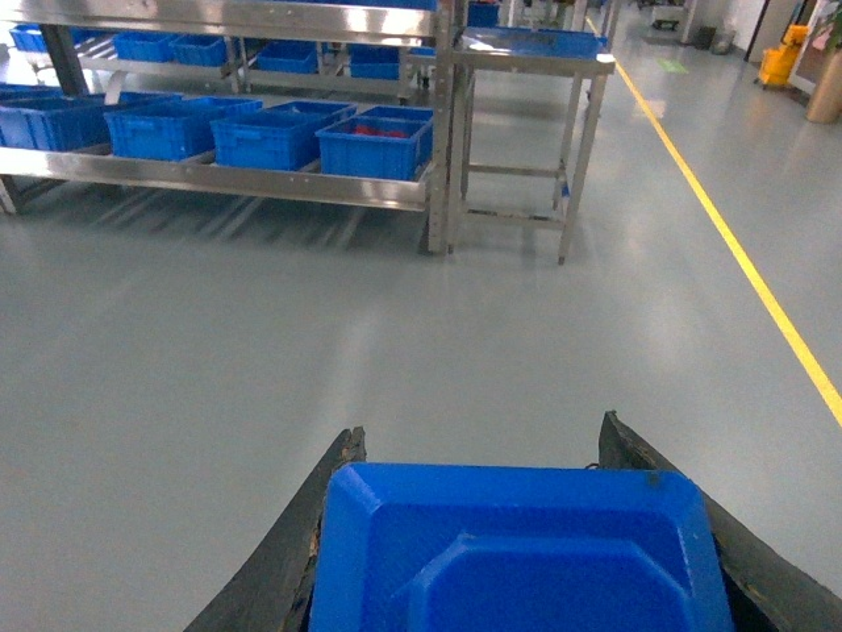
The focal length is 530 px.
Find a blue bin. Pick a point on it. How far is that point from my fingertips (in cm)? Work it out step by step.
Where the fingertips would meet: at (478, 449), depth ≈ 10.0 cm
Blue bin: at (430, 547), depth ≈ 6.1 cm
Forward = object depth - fingertip depth = 6.1 - 10.0 = -3.9 cm
Right of the fingertips ≈ -0.9 cm
Down from the fingertips ≈ 0.3 cm
Straight-line distance = √(forward² + right² + down²) = √((-3.9)² + (-0.9)² + 0.3²) = 4.0 cm
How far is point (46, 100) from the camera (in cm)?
218.8
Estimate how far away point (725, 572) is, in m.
0.06
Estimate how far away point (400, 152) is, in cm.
187.1
